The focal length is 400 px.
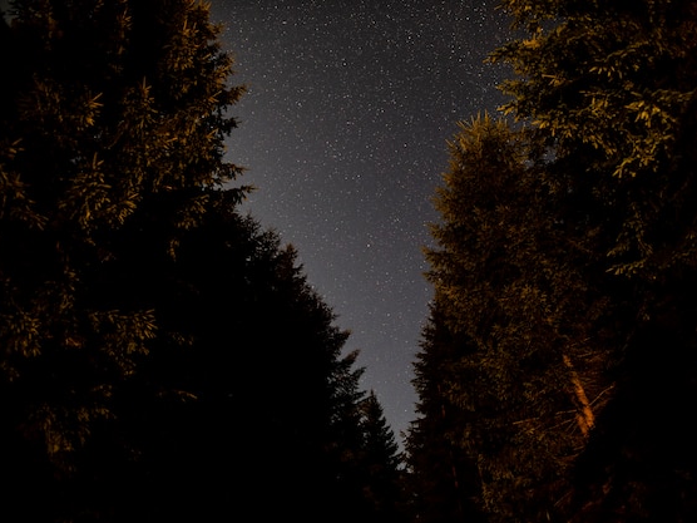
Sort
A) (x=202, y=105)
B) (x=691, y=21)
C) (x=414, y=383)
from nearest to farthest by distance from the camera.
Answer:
(x=691, y=21) < (x=202, y=105) < (x=414, y=383)

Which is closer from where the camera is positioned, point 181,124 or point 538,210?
point 181,124

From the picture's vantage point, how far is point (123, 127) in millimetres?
5721

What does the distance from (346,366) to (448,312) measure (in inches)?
253

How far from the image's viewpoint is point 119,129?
5.73 metres

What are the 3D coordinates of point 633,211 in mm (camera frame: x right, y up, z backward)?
(4061, 712, -5559)

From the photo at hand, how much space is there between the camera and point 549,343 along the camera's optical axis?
8071mm

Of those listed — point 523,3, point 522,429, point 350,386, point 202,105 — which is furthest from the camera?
point 350,386

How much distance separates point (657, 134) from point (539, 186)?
4508 millimetres

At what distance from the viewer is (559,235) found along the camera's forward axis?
8260 mm

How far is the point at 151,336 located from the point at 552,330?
7.24 m

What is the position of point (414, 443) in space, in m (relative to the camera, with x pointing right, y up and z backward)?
(3.59, -9.80, -21.62)

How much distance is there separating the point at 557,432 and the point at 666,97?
6.69 metres

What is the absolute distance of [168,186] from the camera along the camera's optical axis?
6.37 m

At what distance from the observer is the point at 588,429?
768 cm

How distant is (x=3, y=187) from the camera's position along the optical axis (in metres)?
4.64

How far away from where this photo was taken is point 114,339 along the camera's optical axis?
5.39 meters

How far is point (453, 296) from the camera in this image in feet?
32.1

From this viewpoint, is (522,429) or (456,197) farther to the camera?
(456,197)

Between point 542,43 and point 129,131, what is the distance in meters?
5.77

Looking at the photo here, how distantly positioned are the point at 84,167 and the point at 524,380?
28.4 feet

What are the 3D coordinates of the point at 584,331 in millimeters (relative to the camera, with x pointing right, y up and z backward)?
(4841, -1436, -8038)

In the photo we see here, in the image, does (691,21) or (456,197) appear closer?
(691,21)
